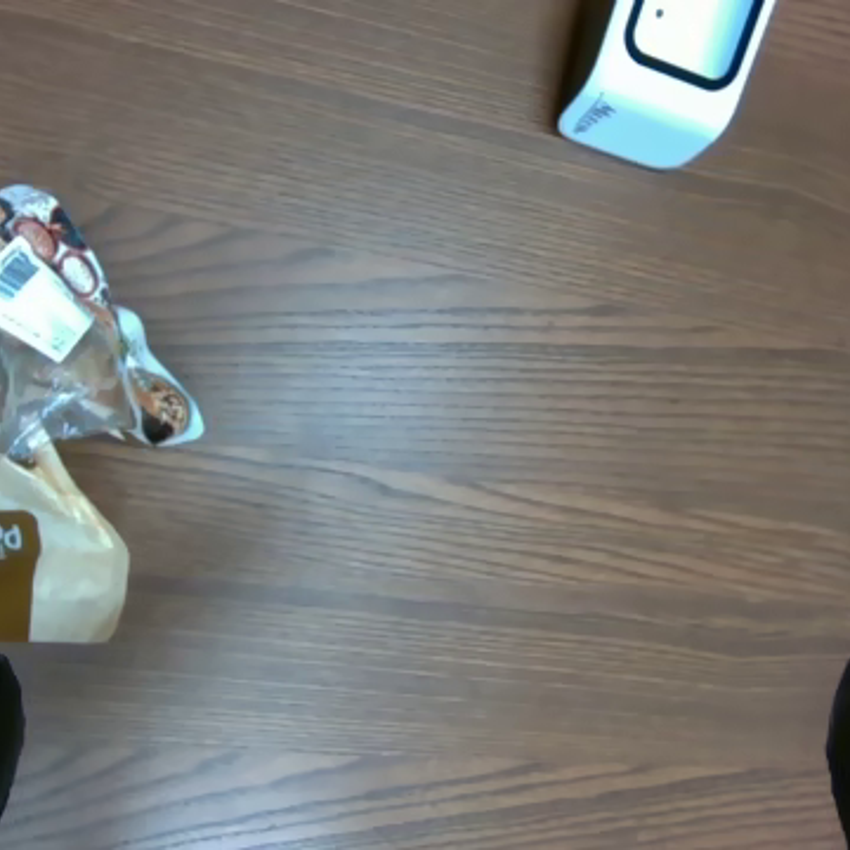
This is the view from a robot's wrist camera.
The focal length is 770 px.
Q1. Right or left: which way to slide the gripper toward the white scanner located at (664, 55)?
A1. Right

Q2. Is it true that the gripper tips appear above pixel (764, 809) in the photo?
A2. Yes

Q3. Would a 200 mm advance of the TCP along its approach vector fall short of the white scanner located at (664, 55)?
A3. Yes

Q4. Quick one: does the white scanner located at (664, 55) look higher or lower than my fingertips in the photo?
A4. Higher

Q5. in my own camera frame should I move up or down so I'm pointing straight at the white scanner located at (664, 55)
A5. Up

